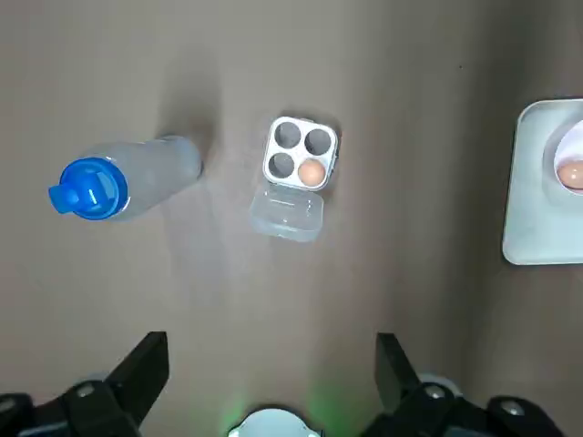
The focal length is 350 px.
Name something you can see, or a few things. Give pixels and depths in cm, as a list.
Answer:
- bottle (127, 177): 36.8 cm
- egg box (301, 152): 54.8 cm

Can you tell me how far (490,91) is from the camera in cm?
53.8

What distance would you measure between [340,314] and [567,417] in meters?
0.507

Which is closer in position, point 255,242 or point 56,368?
point 255,242

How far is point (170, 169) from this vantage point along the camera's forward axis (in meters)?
0.465

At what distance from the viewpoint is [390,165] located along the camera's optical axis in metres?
0.574

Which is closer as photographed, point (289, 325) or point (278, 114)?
point (278, 114)

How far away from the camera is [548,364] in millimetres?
666

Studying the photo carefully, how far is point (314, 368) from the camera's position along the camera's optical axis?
685 mm

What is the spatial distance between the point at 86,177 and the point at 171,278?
33.3cm

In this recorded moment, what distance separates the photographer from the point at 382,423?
3.02 inches

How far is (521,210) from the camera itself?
0.583 meters

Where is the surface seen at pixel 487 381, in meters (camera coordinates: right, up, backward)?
(0.378, -0.308, -0.680)

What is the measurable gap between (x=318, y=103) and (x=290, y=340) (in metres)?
0.428

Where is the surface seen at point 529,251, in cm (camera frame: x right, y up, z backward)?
(40.7, -4.8, -60.2)

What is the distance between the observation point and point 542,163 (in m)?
0.562

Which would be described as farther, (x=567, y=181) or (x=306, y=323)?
(x=306, y=323)

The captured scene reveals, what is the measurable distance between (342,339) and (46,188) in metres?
0.592
